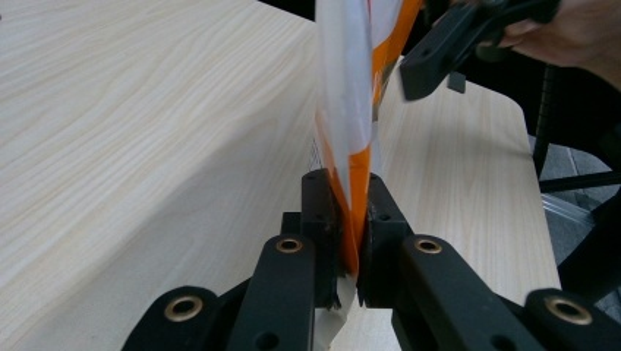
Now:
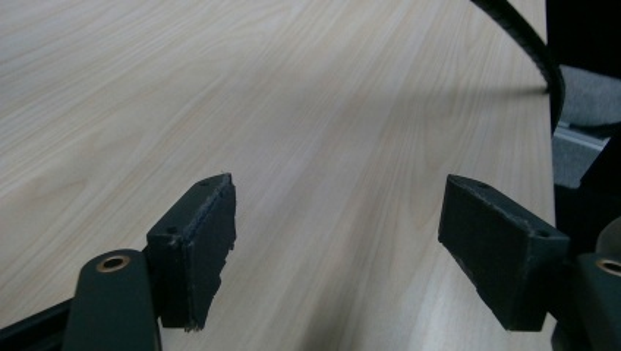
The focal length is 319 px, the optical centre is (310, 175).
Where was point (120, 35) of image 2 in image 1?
[57, 165]
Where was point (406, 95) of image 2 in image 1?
hidden
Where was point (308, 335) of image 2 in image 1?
out of view
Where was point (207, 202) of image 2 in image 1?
on the gripper
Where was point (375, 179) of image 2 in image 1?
out of view
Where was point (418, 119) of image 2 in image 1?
hidden
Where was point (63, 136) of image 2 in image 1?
out of view
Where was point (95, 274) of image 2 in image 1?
on the gripper
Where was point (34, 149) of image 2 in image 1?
out of view
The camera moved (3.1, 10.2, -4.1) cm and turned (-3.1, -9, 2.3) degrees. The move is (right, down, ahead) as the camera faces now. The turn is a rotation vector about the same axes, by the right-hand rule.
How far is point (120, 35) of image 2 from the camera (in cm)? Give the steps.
Match in image 1: (57, 165)
Lens distortion: small
Without the rotation = (57, 165) rotated by (3.1, 9, -2.3) degrees = (129, 158)
Disparity in y = 158 − 35 = 123 px
Pixels from centre = 158 − 175 = -17 px
Depth = (focal length × move down − pixels from centre × move ahead) / disparity = (319 × 10.2 − (-17) × (-4.1)) / 123 = (3253.8 − 69.7) / 123 = 3184.1 / 123 = 25.9 cm
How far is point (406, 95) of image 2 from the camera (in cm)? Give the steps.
Match in image 1: hidden, so can't triangulate
Depth by eye ≈ 23.2 cm
